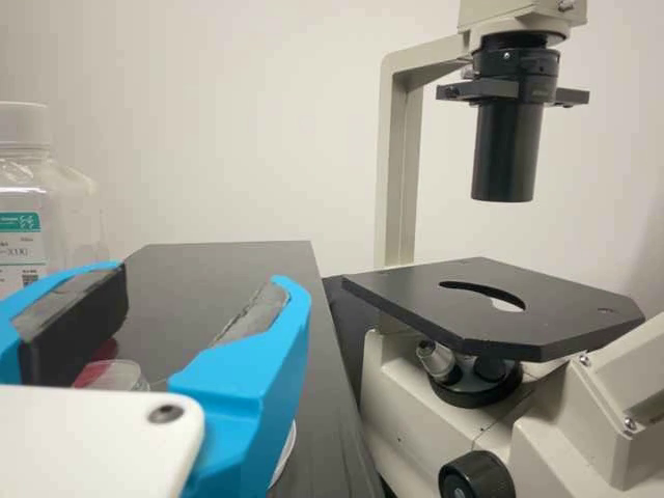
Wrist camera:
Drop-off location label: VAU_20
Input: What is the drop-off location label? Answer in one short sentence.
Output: The drop-off location label is VAU_20.
Input: Measure how far the microscope at (498, 312) and the bottle at (42, 208) are from each other. I need it in inches.
Output: 12.2 inches.
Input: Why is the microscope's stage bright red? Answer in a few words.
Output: It's black, not red.
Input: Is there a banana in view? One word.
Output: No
Input: I'd like the distance from the camera to the microscope at (498, 312). I need it in inches.
Output: 13.1 inches.
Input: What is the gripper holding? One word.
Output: Nothing
Input: In this image, is the spot at (223, 270) over 10 inches away from the camera? Answer yes or no.
Output: Yes.
